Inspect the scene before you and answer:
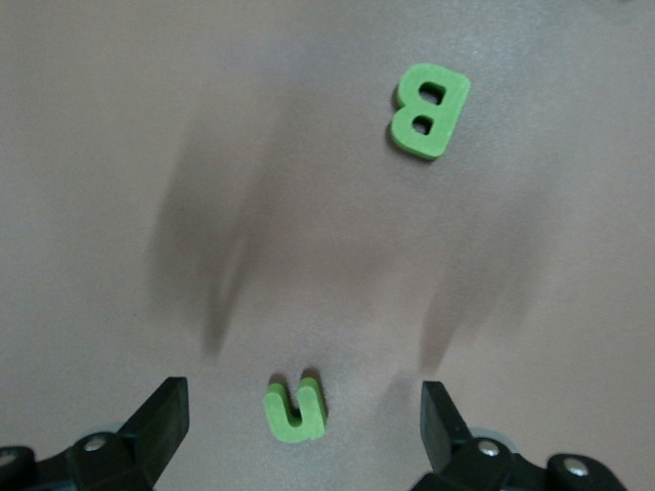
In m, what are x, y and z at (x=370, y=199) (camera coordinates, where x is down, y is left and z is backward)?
(-0.020, -0.016, -0.158)

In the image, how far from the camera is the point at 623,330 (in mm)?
158

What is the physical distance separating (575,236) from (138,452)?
0.555 ft

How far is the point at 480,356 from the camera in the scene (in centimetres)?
16.3

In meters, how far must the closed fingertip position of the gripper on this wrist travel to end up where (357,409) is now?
0.023

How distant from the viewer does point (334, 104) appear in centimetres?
15.4

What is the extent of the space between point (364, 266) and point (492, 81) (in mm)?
86

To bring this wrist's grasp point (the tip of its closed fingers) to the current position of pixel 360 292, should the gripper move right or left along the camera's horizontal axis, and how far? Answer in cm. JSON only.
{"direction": "right", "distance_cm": 2.3}

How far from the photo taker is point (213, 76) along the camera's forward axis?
15.5cm

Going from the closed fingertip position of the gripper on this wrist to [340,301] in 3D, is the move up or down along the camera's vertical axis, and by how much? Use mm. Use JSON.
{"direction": "up", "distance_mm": 41}

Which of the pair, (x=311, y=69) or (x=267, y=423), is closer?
(x=311, y=69)

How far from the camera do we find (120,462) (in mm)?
96

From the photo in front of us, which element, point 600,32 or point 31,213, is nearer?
point 600,32

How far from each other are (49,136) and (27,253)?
0.051 meters

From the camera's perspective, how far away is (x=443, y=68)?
0.142 meters

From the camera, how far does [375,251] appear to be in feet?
0.525

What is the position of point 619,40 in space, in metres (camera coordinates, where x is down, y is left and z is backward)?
(-0.077, -0.106, -0.145)

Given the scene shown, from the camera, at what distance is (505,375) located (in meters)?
0.164

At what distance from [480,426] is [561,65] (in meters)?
0.147

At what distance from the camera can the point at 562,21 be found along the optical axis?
14.5cm

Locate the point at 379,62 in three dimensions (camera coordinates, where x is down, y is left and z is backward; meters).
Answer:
(-0.071, -0.019, -0.151)

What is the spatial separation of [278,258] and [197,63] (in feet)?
0.273

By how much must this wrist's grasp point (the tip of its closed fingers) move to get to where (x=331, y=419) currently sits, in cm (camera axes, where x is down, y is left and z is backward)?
(1.1, -1.0, -0.7)

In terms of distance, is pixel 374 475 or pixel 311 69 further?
pixel 374 475

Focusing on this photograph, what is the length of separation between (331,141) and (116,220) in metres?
0.095
